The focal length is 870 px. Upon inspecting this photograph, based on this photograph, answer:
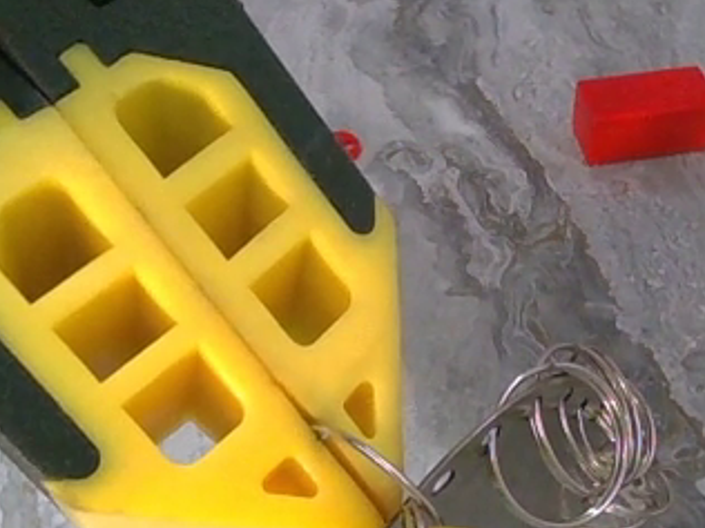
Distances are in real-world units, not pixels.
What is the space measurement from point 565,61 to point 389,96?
0.320 feet

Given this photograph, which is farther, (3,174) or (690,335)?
(690,335)

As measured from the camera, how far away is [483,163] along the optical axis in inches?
16.37

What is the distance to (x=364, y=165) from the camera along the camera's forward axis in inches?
16.67

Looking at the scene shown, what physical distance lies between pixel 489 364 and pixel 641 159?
0.137m

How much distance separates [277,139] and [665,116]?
1.050 ft

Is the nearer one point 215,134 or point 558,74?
point 215,134

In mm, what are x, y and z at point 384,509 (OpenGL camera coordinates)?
(4, -30, -105)

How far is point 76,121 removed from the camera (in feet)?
0.322

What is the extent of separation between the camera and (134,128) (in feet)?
0.346

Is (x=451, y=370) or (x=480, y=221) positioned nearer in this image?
(x=451, y=370)

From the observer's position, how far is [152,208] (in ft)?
0.330

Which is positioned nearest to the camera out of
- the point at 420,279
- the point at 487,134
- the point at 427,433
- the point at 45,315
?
the point at 45,315

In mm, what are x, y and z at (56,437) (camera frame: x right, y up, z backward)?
(-30, -18, -92)

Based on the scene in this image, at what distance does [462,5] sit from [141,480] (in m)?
0.452

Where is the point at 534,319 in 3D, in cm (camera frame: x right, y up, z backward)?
(7.5, -2.3, -35.4)

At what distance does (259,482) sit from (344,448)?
0.42 inches

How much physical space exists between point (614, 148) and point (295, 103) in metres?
0.318

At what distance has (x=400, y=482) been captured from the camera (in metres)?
0.105

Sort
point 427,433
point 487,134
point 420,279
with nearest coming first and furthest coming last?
1. point 427,433
2. point 420,279
3. point 487,134

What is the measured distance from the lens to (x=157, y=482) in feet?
0.311

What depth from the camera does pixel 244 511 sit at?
0.098 meters

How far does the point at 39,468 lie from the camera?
3.57 inches
